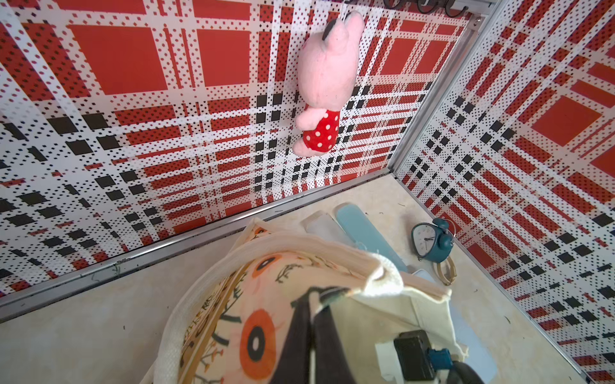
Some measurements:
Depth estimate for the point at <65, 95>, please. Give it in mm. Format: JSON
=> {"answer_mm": 246}
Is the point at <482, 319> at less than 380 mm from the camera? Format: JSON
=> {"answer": false}
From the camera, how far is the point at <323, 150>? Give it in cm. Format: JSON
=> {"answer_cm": 38.7}
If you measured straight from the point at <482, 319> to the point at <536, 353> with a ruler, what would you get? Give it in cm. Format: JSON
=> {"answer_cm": 11.7}
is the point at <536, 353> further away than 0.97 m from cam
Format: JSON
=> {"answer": false}
